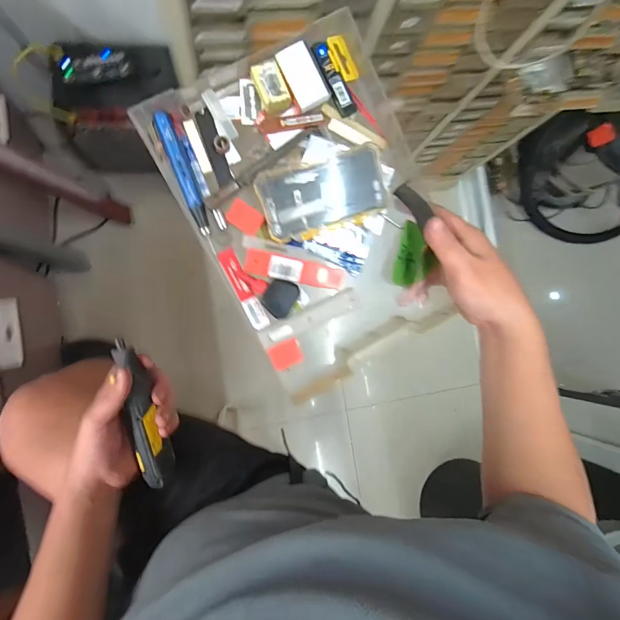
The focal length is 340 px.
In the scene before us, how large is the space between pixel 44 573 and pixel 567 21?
941 mm

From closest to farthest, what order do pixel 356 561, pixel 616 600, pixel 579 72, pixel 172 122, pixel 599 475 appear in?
1. pixel 616 600
2. pixel 356 561
3. pixel 172 122
4. pixel 579 72
5. pixel 599 475

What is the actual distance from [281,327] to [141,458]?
0.776 feet

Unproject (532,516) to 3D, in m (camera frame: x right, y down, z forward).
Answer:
(0.188, 0.176, 0.303)

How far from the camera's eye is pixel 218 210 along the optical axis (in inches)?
13.70

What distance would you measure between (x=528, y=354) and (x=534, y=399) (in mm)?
48

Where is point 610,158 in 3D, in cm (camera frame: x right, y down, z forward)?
(85.9, -43.7, 102.3)

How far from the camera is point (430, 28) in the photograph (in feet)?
1.626

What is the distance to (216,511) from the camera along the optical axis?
16.57 inches

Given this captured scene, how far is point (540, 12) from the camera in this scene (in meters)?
0.488

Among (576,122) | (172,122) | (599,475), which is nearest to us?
(172,122)

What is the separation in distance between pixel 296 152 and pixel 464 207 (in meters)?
0.971

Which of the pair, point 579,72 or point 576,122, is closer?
point 579,72

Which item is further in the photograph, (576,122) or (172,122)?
(576,122)

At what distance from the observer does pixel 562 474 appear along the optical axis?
14.34 inches

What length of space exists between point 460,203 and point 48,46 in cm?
119.5

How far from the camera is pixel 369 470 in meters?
1.094

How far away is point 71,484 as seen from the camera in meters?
0.365

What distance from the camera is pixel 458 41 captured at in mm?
527

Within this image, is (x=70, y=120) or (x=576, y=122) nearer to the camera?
(x=70, y=120)

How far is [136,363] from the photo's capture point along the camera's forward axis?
413mm

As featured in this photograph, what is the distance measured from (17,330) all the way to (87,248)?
0.372m

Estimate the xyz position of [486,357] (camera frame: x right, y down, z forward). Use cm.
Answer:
(20.0, 5.4, 40.2)
